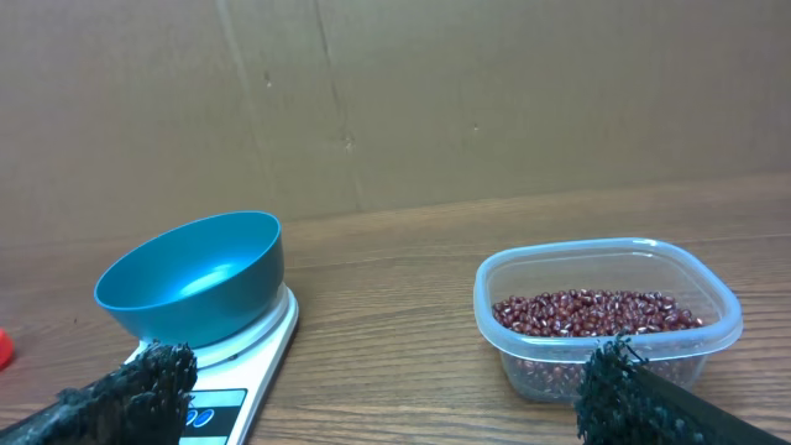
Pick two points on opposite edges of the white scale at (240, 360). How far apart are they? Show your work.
Physical span ~ 7.0 cm
Edges: (199, 348), (271, 382)
Span in pixels = sqrt((271 - 199)**2 + (382 - 348)**2) = 80 px
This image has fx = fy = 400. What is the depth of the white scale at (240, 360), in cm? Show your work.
Distance = focal length * physical span / span in pixels = 400 * 7.0 / 80 = 35.0 cm
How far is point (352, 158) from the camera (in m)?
0.62
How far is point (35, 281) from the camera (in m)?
0.64
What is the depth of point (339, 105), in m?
0.59
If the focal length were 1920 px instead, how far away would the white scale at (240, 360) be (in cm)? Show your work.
Distance = focal length * physical span / span in pixels = 1920 * 7.0 / 80 = 168.0 cm
